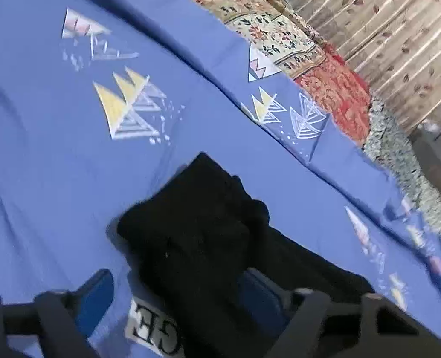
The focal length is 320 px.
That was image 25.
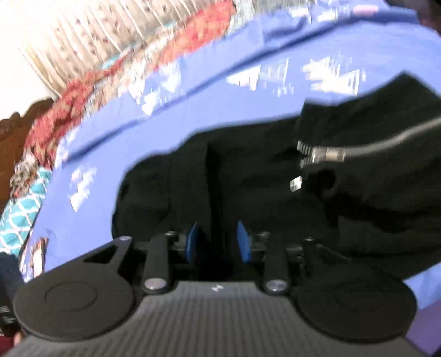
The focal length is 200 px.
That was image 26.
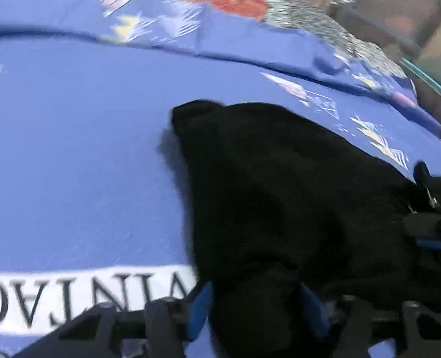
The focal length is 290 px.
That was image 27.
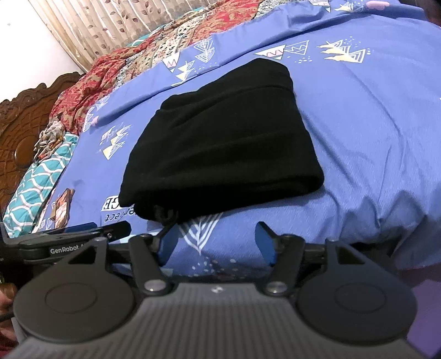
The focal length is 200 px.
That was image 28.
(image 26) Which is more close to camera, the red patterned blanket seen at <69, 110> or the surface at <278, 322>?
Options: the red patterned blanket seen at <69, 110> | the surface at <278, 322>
the surface at <278, 322>
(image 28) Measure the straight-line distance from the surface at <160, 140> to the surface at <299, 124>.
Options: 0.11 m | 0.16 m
0.16 m
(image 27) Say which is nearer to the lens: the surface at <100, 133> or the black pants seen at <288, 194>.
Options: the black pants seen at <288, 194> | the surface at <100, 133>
the black pants seen at <288, 194>
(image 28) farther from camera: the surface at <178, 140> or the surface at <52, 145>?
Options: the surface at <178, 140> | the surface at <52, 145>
the surface at <52, 145>
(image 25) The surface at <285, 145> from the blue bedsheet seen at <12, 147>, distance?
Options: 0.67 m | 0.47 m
0.47 m
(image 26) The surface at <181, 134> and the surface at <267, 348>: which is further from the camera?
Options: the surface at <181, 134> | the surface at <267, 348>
the surface at <181, 134>
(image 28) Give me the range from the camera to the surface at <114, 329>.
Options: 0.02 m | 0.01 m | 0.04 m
0.04 m
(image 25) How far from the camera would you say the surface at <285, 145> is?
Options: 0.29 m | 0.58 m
0.58 m
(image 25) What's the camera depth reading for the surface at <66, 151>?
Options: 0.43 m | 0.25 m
0.25 m
